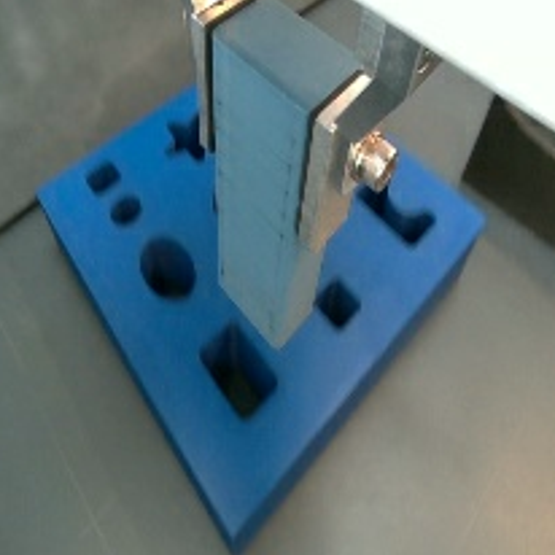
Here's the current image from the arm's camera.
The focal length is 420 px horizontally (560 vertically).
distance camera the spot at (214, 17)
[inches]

4.9

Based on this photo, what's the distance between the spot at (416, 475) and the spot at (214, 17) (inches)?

9.0

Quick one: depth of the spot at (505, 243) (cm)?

35.4

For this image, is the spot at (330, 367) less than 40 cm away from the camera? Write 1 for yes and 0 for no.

1

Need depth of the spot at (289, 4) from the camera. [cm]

48.8

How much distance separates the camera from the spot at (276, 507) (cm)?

24.3

